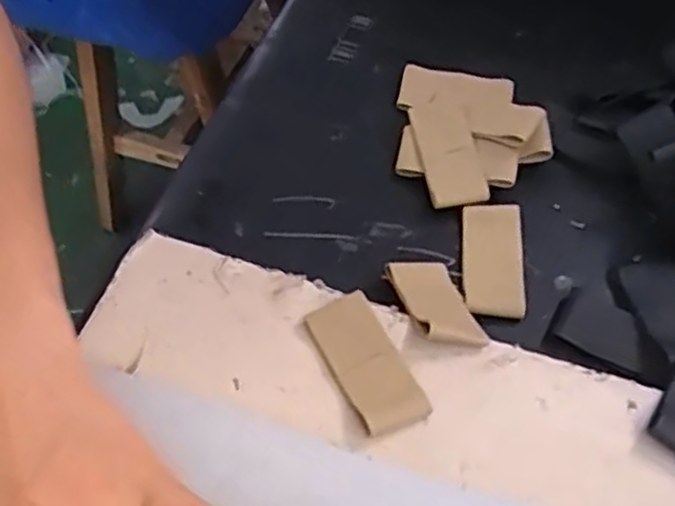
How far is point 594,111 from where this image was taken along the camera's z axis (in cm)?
39.3

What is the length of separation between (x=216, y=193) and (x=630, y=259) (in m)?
0.208

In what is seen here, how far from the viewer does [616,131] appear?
0.386 metres

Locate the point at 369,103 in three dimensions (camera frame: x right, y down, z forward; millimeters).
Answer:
(18, -85, 423)

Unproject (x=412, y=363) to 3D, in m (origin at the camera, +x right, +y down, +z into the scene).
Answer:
(0.031, 0.045, 0.305)

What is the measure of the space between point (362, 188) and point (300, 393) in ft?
0.427

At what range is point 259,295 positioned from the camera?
1.063ft

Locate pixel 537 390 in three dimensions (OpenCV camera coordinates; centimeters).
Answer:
(8.0, 5.5, 30.0)

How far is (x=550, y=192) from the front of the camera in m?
0.384

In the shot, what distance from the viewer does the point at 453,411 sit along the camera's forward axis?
294 mm

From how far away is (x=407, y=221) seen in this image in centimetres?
37.4

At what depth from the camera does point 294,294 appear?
32.3cm

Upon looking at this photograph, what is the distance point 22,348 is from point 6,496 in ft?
0.176

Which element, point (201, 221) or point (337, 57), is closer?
point (201, 221)

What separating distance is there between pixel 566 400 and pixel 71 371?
0.190 meters

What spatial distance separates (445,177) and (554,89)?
86 millimetres

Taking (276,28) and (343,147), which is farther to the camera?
(276,28)

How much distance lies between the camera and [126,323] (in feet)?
1.047

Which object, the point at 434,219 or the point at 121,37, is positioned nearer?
the point at 434,219

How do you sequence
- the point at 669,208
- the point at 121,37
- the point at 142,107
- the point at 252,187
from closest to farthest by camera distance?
1. the point at 669,208
2. the point at 252,187
3. the point at 121,37
4. the point at 142,107

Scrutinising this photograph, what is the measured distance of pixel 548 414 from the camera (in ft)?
0.967

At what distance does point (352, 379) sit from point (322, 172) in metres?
0.137

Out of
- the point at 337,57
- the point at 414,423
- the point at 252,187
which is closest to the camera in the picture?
the point at 414,423
